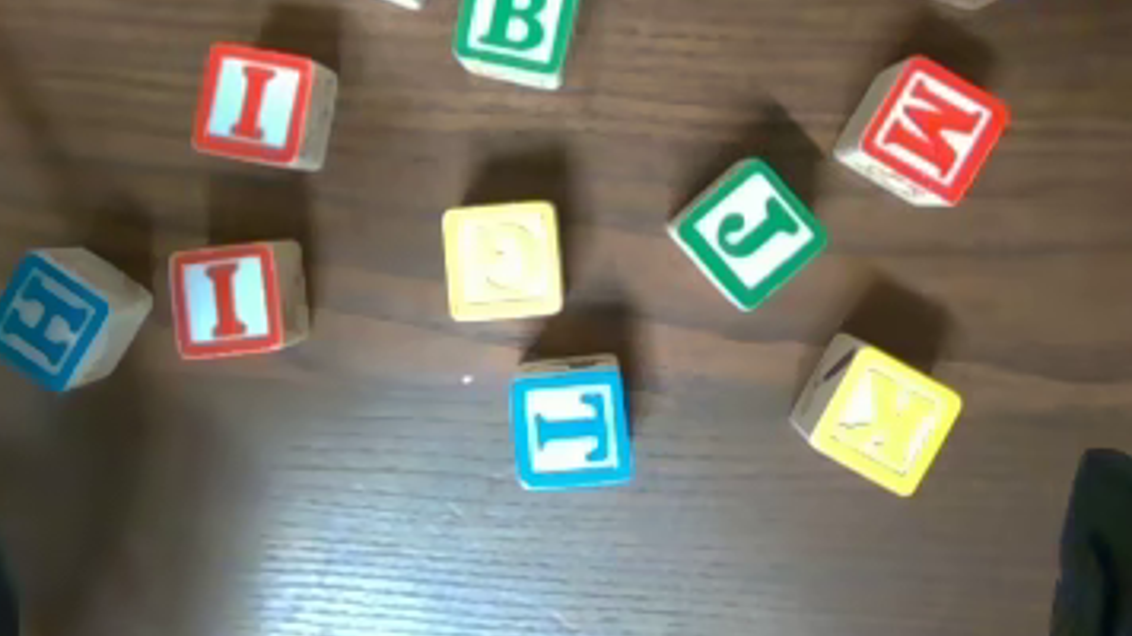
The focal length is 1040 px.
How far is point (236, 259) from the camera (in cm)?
28.5
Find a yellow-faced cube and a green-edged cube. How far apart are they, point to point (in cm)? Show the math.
Yellow-faced cube: pixel (503, 281), depth ≈ 27.8 cm
Green-edged cube: pixel (745, 230), depth ≈ 27.3 cm
Gap across the image ≈ 6.5 cm
Depth gap = 27.8 − 27.3 = 0.5 cm
Total distance = √(gap across the image² + depth gap²) = √(6.5² + 0.5²) = 6.5 cm
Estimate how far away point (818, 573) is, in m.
0.299
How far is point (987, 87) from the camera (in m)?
0.297
